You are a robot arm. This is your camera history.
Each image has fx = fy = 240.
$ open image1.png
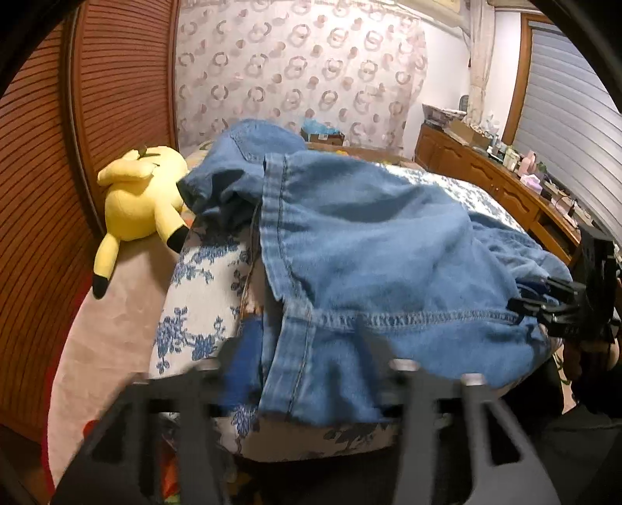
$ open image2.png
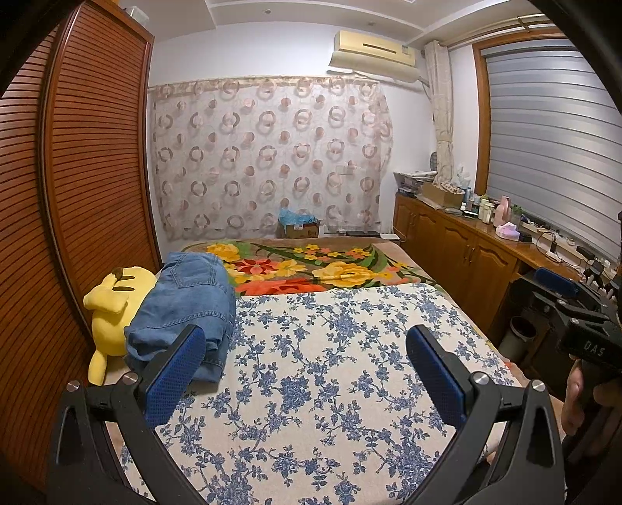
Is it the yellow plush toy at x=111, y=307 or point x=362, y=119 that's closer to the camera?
the yellow plush toy at x=111, y=307
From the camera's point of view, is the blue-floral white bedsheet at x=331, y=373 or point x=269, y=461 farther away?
the blue-floral white bedsheet at x=331, y=373
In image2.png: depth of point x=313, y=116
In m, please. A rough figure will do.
1.78 metres
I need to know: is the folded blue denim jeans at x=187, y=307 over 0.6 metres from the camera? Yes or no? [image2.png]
no
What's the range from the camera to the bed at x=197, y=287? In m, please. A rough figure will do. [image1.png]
0.19 metres
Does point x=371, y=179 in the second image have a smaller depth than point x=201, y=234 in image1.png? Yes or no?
no
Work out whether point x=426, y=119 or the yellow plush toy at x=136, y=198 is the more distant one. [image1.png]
point x=426, y=119
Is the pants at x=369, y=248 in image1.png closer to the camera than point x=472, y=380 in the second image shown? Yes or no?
no
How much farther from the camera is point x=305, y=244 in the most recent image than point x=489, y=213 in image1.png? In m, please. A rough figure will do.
1.10 metres
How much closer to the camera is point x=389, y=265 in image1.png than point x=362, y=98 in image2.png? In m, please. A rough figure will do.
1.56 metres
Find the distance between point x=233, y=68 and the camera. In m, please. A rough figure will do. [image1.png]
1.38 metres
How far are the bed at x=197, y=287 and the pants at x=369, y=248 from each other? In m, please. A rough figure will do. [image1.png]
0.15 metres
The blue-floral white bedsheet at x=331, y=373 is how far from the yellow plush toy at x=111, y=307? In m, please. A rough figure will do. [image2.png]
0.57 metres
